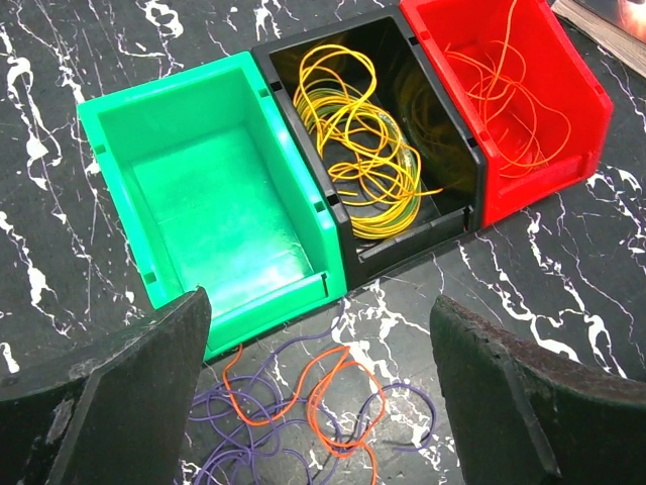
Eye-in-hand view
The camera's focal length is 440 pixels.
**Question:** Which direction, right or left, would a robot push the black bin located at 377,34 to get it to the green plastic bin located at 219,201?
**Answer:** Left

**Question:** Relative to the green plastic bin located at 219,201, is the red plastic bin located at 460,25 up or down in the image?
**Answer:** Up

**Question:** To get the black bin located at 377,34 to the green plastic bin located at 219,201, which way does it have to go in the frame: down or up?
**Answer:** Down

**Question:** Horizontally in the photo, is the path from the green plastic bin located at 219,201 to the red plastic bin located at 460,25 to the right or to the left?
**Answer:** Right

